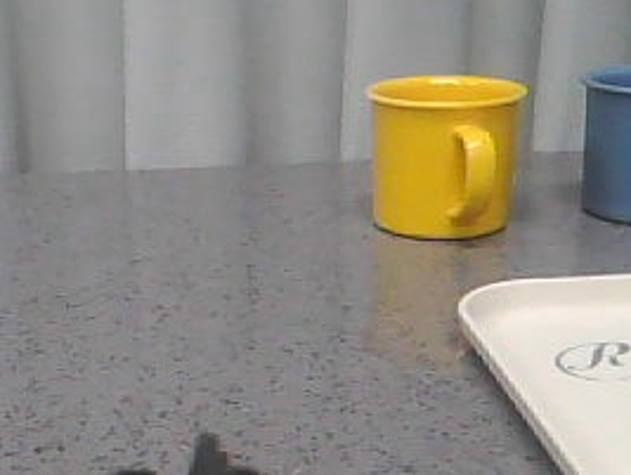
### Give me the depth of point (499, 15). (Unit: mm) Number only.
738

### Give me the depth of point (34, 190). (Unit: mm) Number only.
675

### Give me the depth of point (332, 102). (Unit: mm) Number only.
732

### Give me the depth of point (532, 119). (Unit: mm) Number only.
753

